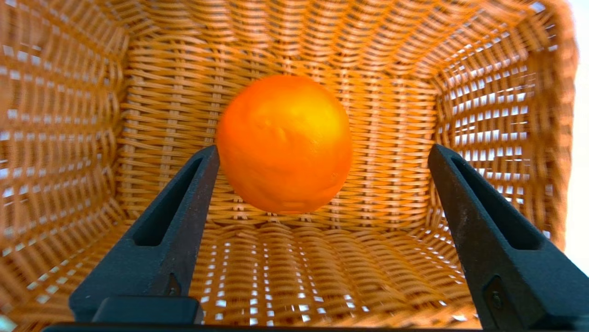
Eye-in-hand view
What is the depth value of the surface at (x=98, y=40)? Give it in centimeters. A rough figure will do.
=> 16
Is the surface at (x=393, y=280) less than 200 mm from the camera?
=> yes
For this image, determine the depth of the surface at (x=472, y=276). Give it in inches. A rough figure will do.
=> 4
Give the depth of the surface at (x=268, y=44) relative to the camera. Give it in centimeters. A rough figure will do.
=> 20
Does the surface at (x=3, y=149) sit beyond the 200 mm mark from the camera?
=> no
